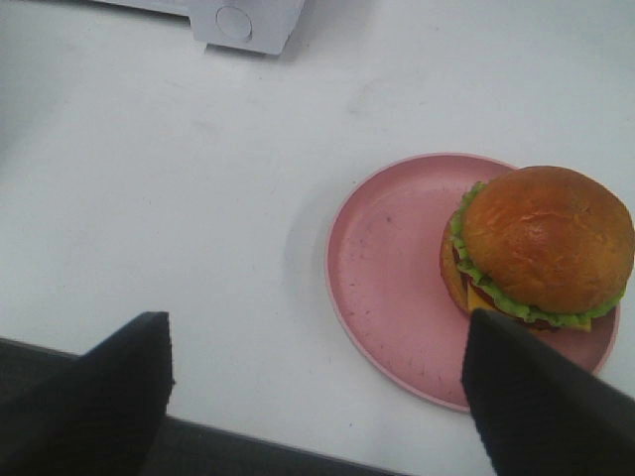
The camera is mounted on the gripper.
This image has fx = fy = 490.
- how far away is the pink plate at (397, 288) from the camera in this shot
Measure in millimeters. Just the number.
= 377
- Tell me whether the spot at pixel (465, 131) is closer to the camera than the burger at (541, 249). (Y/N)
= N.
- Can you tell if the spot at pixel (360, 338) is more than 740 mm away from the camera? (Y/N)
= N.
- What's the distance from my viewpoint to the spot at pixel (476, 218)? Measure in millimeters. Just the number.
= 313
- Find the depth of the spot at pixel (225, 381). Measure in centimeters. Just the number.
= 34.5
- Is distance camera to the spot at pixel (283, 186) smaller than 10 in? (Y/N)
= N.
